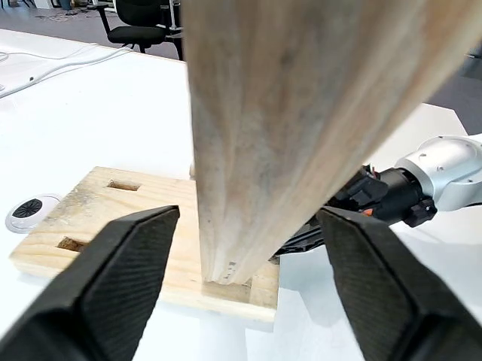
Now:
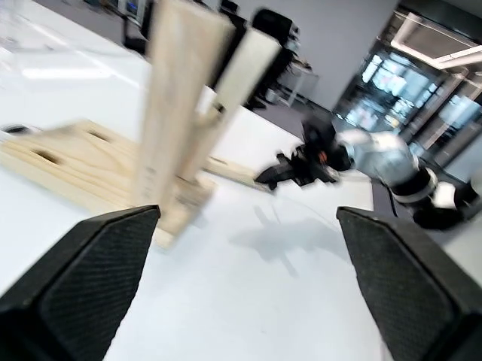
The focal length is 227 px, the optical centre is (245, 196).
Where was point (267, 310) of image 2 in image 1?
out of view
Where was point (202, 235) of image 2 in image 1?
[294, 285]
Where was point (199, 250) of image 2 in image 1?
[300, 316]
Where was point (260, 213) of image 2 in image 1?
hidden
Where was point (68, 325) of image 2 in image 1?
on the gripper
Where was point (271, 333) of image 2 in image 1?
out of view
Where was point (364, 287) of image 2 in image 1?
on the gripper
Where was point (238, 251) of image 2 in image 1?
hidden
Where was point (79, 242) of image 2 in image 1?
on the gripper
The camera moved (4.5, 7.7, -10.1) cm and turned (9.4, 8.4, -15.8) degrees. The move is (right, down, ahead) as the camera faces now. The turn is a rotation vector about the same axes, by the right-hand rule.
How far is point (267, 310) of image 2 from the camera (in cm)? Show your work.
In image 1: out of view, so can't triangulate
Depth: about 26.0 cm
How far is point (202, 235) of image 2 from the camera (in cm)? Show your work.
In image 1: (294, 285)
Lens distortion: small
Corrected for the turn = (294, 285) rotated by (-9.4, -8.4, 15.8) degrees = (230, 336)
Parallax in y = 336 - 235 = 101 px
Pixels from centre = 336 - 196 = 140 px
Depth = (focal length * move down - pixels from centre * move ahead) / parallax = (227 * 7.7 - 140 * (-10.1)) / 101 = (1747.9 - (-1414)) / 101 = 3161.9 / 101 = 31.3 cm
